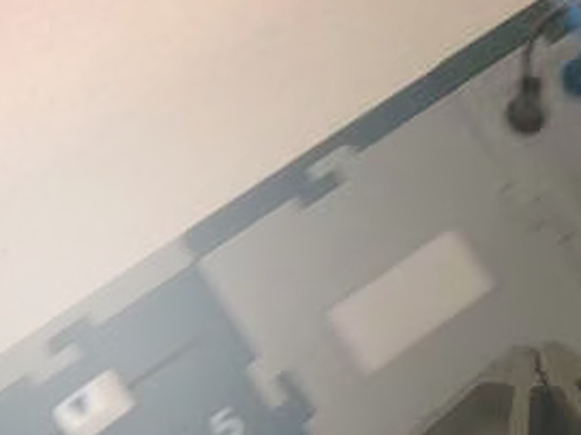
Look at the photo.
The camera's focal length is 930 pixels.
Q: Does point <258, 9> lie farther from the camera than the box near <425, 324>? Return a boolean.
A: true
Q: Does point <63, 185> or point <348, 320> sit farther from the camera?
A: point <63, 185>
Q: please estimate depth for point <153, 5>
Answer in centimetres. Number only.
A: 43.1
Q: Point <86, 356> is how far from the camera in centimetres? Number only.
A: 31.3
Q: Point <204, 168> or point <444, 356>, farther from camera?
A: point <204, 168>
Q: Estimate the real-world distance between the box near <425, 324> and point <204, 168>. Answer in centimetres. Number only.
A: 15.1
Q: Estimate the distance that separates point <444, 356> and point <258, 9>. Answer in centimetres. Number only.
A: 19.8
